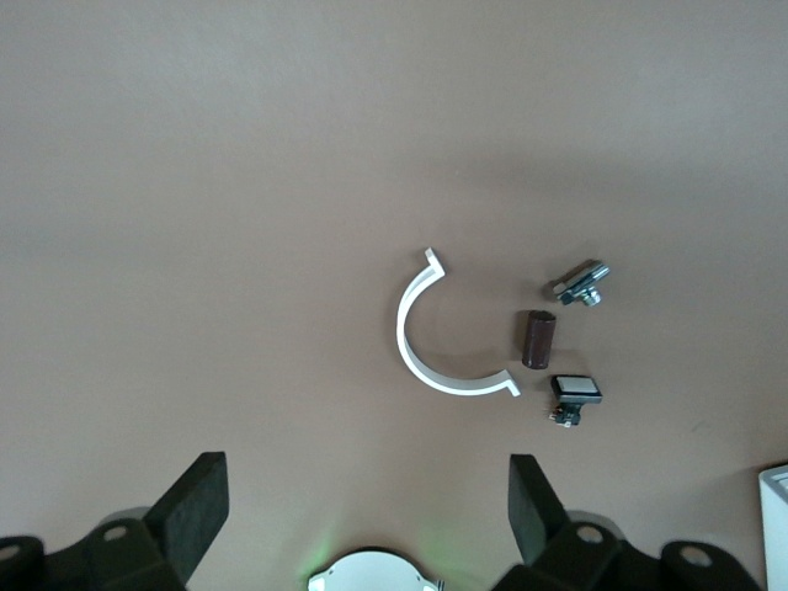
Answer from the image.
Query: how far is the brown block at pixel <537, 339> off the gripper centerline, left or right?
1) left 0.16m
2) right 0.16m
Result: 2)
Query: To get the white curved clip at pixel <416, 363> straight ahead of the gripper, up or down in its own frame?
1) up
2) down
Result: 2)
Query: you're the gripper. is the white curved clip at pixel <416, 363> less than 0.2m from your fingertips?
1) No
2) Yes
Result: 1)
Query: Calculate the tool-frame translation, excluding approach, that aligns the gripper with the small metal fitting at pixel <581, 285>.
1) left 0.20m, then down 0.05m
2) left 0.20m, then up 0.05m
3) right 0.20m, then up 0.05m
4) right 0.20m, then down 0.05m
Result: 3)
